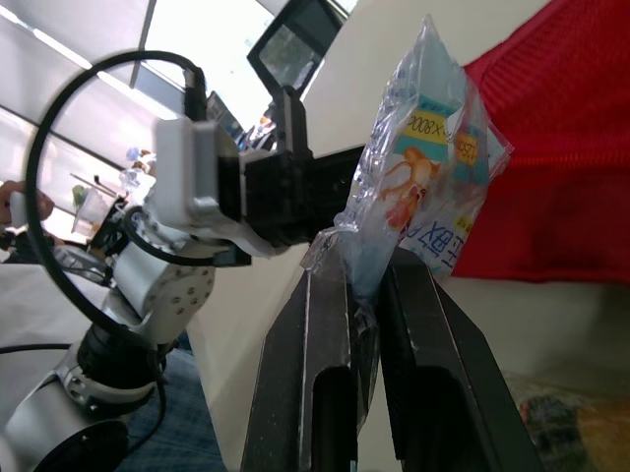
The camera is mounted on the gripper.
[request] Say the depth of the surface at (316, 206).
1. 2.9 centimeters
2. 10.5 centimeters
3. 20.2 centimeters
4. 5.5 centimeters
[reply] 3. 20.2 centimeters
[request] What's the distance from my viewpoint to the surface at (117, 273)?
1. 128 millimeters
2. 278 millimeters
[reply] 2. 278 millimeters
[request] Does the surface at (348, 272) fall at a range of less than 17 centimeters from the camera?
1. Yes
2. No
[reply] 1. Yes
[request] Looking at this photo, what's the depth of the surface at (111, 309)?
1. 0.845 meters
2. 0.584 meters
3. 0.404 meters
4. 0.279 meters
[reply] 4. 0.279 meters
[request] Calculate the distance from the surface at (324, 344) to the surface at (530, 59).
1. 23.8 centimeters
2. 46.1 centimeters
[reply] 1. 23.8 centimeters
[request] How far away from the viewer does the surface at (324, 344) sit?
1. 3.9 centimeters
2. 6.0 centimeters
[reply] 2. 6.0 centimeters
